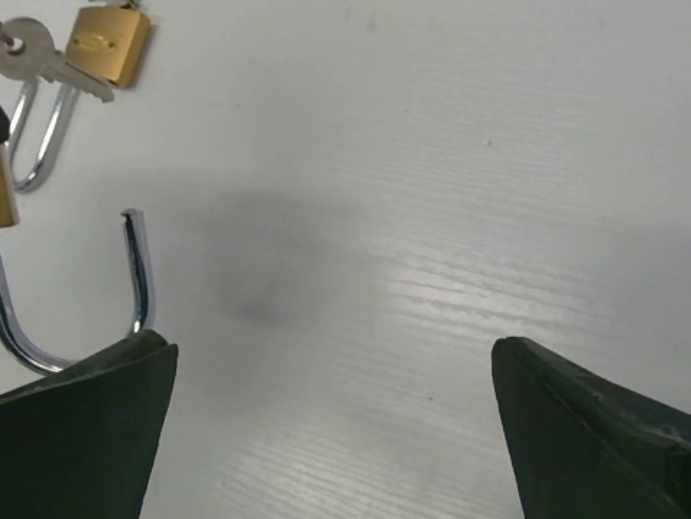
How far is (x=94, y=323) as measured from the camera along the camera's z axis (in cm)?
32.7

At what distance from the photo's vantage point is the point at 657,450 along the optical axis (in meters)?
0.07

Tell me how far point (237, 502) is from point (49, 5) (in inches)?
14.09

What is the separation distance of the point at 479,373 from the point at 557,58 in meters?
0.15

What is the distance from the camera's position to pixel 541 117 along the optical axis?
259 mm

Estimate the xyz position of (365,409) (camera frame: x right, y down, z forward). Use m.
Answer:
(0.009, 0.069, 0.260)

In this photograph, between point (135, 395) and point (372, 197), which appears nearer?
point (135, 395)

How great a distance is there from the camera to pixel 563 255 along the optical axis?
0.24 m

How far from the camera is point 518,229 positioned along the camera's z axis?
0.829 ft

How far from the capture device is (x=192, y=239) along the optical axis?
1.029 feet

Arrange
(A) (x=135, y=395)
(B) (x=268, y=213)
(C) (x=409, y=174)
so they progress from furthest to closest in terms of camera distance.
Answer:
(B) (x=268, y=213), (C) (x=409, y=174), (A) (x=135, y=395)

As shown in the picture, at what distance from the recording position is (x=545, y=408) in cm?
11.3

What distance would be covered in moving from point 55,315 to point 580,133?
1.002ft

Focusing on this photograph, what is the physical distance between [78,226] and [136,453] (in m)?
0.26

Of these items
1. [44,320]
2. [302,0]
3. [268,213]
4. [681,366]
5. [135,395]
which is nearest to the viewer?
[135,395]

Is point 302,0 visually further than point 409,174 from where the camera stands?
Yes

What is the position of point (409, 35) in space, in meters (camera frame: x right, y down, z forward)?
(0.033, -0.114, 0.292)

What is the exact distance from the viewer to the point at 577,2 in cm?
26.4

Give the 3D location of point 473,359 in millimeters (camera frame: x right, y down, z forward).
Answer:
(56, 44, 248)

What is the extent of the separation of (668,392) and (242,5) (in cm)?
29.8

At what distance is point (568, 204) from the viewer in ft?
0.81

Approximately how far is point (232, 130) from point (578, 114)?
0.18 metres

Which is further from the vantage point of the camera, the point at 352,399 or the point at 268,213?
the point at 268,213
